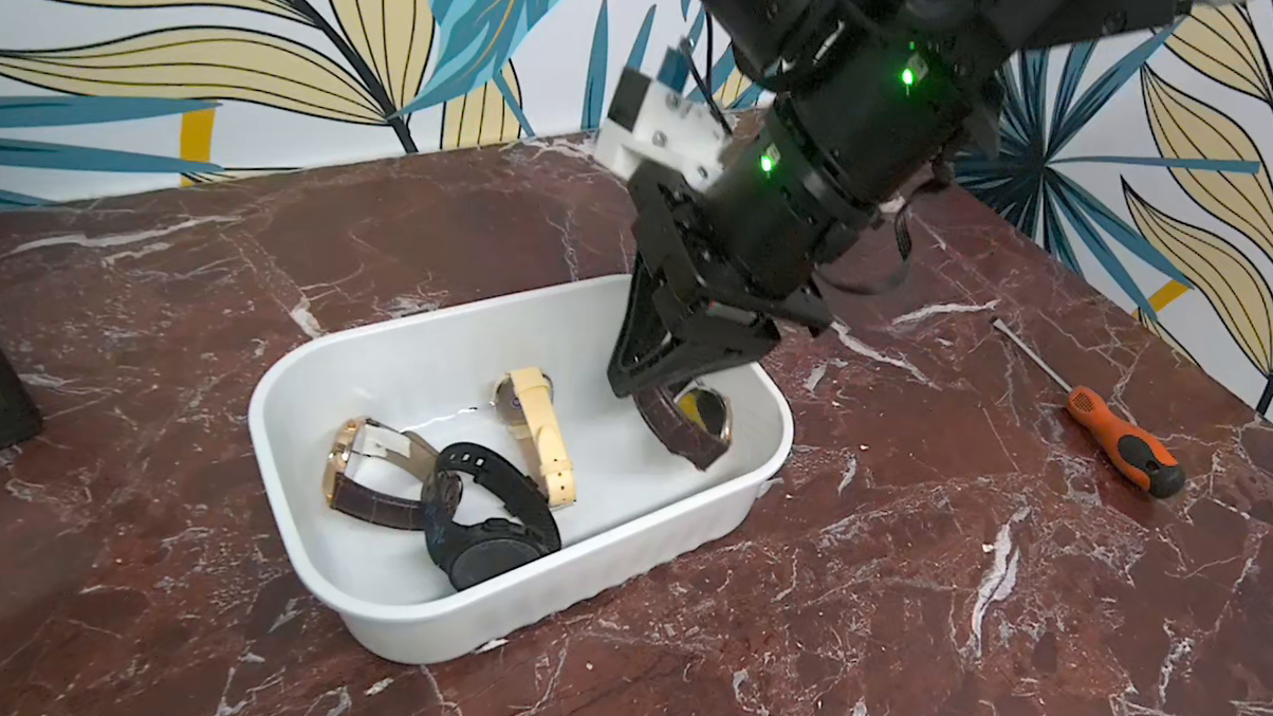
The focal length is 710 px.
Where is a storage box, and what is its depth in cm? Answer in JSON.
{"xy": [416, 373], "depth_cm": 39.0}
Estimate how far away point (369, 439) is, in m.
0.371
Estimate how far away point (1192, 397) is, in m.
0.617
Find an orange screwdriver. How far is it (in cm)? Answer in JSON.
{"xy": [1141, 457], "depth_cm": 50.9}
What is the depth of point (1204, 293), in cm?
67.4
